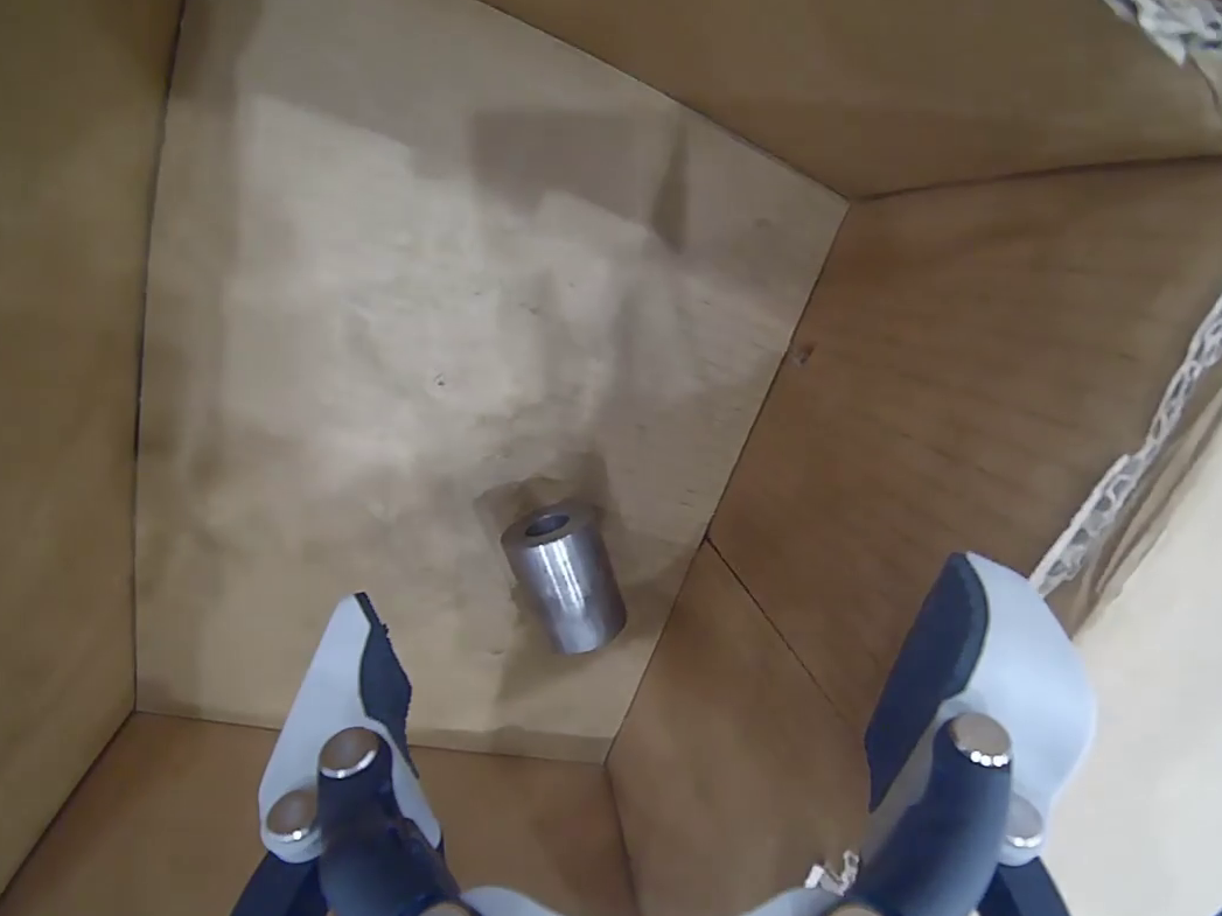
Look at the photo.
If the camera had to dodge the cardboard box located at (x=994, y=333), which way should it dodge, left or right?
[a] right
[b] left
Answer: [b] left
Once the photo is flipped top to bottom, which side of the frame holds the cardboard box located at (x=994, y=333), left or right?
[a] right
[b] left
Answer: [a] right
